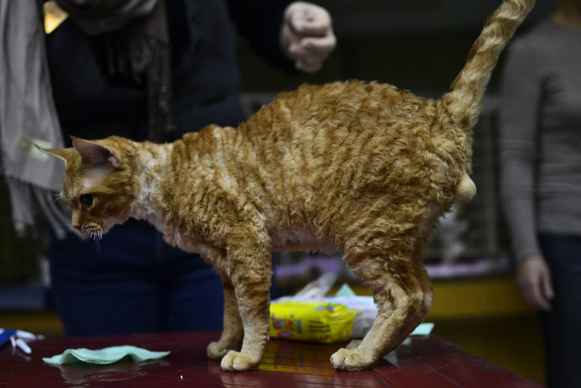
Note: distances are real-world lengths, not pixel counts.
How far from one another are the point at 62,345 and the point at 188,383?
50cm

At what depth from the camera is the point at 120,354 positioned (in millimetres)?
915

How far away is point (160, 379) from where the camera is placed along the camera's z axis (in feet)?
2.54

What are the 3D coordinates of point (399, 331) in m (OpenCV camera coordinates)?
(0.17, 0.21, 0.78)

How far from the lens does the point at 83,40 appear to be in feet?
3.71

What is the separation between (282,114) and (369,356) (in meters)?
0.42

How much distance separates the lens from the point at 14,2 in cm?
109

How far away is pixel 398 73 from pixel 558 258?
10.4 ft

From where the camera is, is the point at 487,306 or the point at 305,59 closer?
the point at 305,59

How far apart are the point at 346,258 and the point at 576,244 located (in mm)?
899

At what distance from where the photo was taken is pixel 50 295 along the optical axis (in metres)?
2.25

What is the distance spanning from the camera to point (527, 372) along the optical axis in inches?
93.4

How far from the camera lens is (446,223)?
2.59 metres

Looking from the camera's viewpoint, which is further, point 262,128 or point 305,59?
point 305,59

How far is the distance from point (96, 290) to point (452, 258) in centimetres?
196

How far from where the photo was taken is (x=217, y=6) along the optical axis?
1236mm

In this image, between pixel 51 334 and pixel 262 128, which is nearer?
pixel 262 128

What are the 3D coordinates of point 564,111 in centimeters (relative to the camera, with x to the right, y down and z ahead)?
(74, -22, 137)

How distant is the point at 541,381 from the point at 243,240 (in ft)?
7.15

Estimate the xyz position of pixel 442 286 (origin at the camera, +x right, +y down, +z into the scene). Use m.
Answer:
(0.67, 0.41, 2.24)

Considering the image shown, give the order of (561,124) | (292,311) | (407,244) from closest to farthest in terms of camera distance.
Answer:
1. (407,244)
2. (292,311)
3. (561,124)

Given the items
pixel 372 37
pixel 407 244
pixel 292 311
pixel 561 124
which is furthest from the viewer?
pixel 372 37

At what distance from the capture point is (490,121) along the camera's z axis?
402cm
